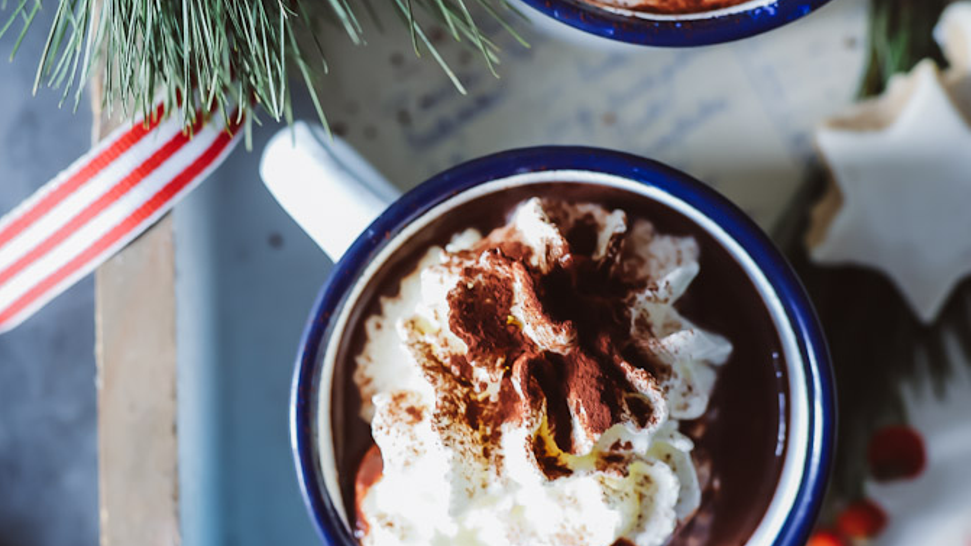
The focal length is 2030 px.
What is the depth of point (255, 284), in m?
0.382
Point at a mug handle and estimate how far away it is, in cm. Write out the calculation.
Location: (323, 186)
Edges: (274, 136), (369, 225)
Apparent span = √((369 − 274)² + (225 − 136)²) = 130 px
Real span ≈ 2.1 cm
Depth = focal length × real span ÷ apparent span = 2030 × 2.1 ÷ 130 = 32.8 cm
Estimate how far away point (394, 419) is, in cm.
31.4
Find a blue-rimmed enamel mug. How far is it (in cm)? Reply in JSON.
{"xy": [417, 212], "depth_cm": 31.4}
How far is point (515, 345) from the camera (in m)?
0.309
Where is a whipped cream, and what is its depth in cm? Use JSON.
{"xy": [531, 404], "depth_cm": 30.5}
